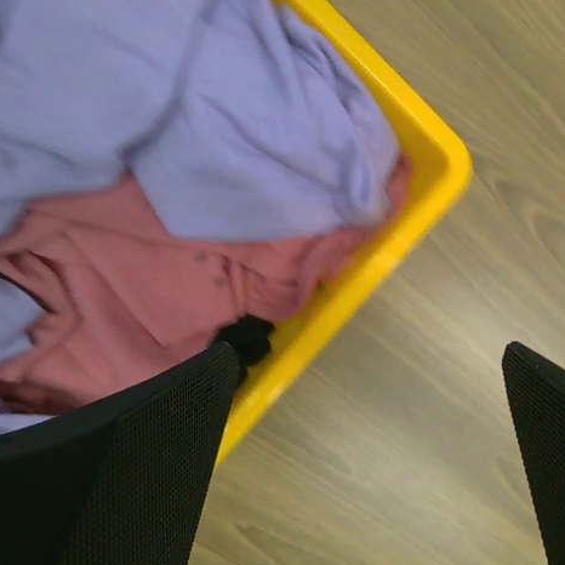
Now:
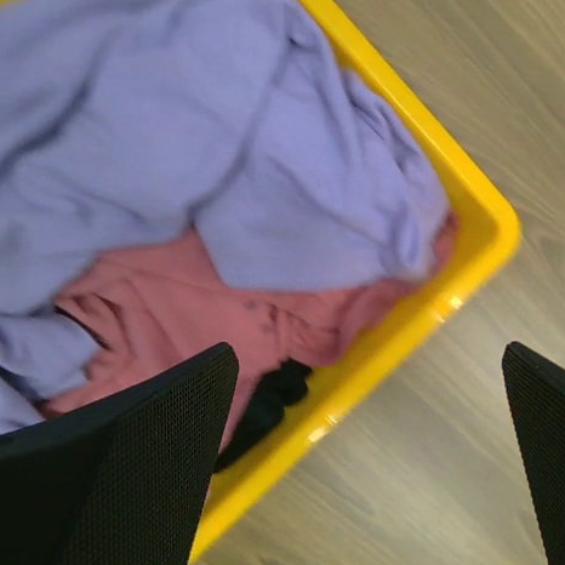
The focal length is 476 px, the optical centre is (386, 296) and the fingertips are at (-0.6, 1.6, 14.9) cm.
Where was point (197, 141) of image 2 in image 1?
[124, 81]
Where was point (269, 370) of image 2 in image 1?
[226, 324]
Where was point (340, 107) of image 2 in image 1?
[275, 42]
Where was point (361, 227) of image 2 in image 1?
[309, 170]
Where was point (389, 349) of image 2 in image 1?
[349, 298]
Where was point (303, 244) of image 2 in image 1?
[250, 190]
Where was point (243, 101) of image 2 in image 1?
[170, 38]
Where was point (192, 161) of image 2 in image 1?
[121, 103]
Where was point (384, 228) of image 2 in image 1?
[334, 171]
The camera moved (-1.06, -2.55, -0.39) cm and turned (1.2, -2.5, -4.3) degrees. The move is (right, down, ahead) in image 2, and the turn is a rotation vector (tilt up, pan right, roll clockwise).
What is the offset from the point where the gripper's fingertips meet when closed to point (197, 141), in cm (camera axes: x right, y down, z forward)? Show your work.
In image 1: (124, 81)
Lens distortion: small
With the camera's turn undone = (124, 81) rotated by (-1.2, 2.5, 4.3) degrees = (169, 80)
Disparity in y = 80 - 141 = -61 px
Pixels from centre = 80 - 296 = -216 px
Depth = (focal length × move down - pixels from centre × move ahead) / disparity = (476 × (-2.55) - (-216) × (-0.39)) / (-61) = (-1213.8 - 84.24) / (-61) = -1298.04 / (-61) = 21.3 cm
Right of the camera ≈ -8.6 cm
Down from the camera ≈ -7.1 cm
From the fingertips = (right, down, depth) - fingertips = (-8.6, -7.1, 21.3) - (-0.6, 1.6, 14.9) = (-8.0, -8.7, 6.4) cm
Is that point where the fingertips would close? no
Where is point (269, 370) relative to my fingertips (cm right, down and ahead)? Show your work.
In image 1: (226, 324)
Lens distortion: small
With the camera's turn undone = (226, 324) rotated by (-1.2, 2.5, 4.3) degrees = (247, 322)
Disparity in y = 322 - 370 = -48 px
Pixels from centre = 322 - 296 = 26 px
Depth = (focal length × move down - pixels from centre × move ahead) / disparity = (476 × (-2.55) - 26 × (-0.39)) / (-48) = (-1213.8 - (-10.14)) / (-48) = -1203.66 / (-48) = 25.1 cm
Right of the camera = (x - centre x) × depth / focal length = (269 - 386) × 25.1 / 476 = -6.2 cm
Down from the camera = (y - centre y) × depth / focal length = (370 - 296) × 25.1 / 476 = 3.9 cm
From the fingertips = (right, down, depth) - fingertips = (-6.2, 3.9, 25.1) - (-0.6, 1.6, 14.9) = (-5.6, 2.3, 10.2) cm
Is that point where the fingertips would close? no
